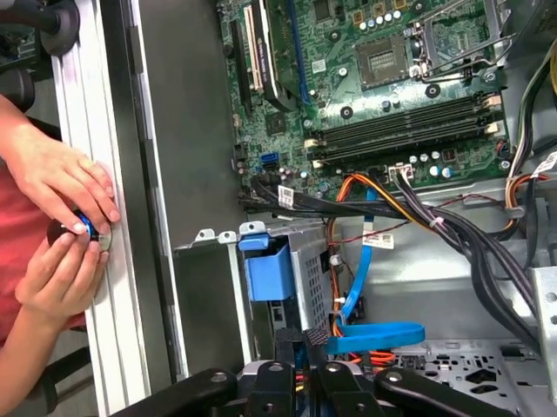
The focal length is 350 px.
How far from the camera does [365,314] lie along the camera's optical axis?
340mm

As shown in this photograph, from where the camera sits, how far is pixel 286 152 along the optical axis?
13.68 inches

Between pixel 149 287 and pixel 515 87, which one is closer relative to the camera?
pixel 149 287

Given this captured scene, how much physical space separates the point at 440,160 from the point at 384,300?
0.140 meters

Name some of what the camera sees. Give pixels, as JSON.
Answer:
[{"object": "blue data cable", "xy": [375, 334]}]

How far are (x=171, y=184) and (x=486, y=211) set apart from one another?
0.841 ft

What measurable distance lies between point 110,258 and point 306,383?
424 millimetres

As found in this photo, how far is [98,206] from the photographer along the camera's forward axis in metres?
0.448

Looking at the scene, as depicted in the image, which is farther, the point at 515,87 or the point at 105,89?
the point at 105,89

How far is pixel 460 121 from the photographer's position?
28.3cm

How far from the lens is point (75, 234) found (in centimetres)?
42.9

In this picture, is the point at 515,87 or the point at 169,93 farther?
the point at 515,87

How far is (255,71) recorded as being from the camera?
0.345m

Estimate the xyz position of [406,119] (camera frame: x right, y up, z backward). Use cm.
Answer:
(11.3, 8.1, -30.0)

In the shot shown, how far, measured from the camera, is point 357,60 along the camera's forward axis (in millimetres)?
318

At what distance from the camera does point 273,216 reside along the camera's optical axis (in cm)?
37.2

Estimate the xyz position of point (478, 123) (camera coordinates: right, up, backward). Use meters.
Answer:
(0.161, 0.071, -0.273)

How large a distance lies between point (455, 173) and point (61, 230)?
0.443 meters
